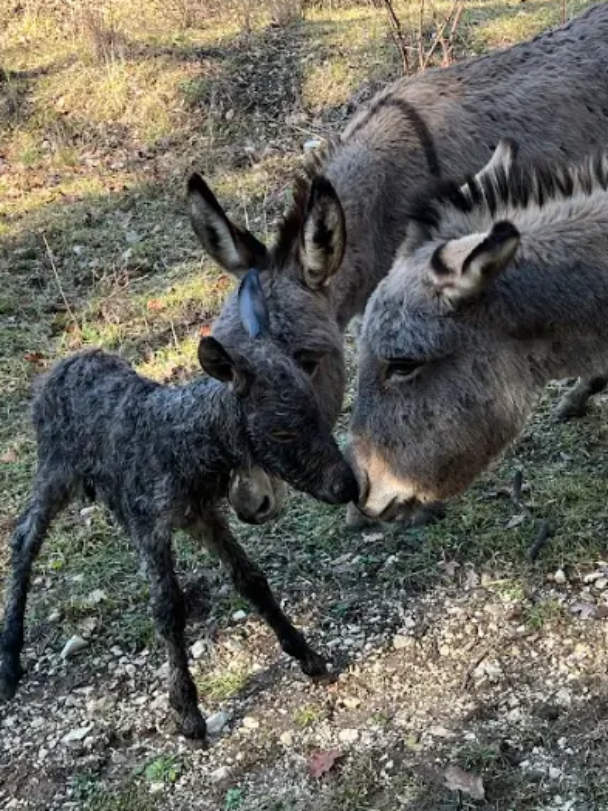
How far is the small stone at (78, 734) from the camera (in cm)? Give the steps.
Edge pixels: (61, 739), (90, 732)
Physical span ≈ 11.8 cm
Span in the image = √((90 - 61)² + (739 - 732)²) = 30 px
Focal length ≈ 900 px
Depth = focal length · physical span / span in the image = 900 · 11.8 / 30 = 354.0 cm
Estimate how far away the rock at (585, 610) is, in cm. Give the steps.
Edge pixels: (569, 609), (597, 611)
Physical span ≈ 12.0 cm
Span in the image = √((597 - 569)² + (611 - 609)²) = 28 px
Depth = focal length · physical span / span in the image = 900 · 12.0 / 28 = 385.7 cm
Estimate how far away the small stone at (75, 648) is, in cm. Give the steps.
Edge pixels: (62, 659), (83, 637)
Physical span ≈ 13.4 cm
Span in the image = √((83 - 62)² + (659 - 637)²) = 30 px
Depth = focal length · physical span / span in the image = 900 · 13.4 / 30 = 402.0 cm
